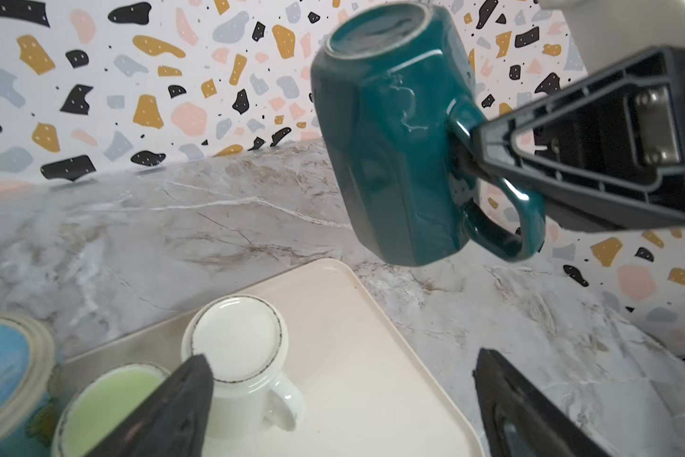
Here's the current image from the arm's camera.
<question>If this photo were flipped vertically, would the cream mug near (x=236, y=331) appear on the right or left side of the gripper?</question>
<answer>Left</answer>
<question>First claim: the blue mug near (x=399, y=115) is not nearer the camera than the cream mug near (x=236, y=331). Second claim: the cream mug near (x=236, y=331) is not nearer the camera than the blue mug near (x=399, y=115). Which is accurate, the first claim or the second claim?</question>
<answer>The second claim</answer>
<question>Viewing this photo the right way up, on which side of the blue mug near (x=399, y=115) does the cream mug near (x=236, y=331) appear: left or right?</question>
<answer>Left</answer>
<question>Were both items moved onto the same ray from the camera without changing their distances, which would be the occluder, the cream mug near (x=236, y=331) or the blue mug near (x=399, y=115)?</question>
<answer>The blue mug</answer>
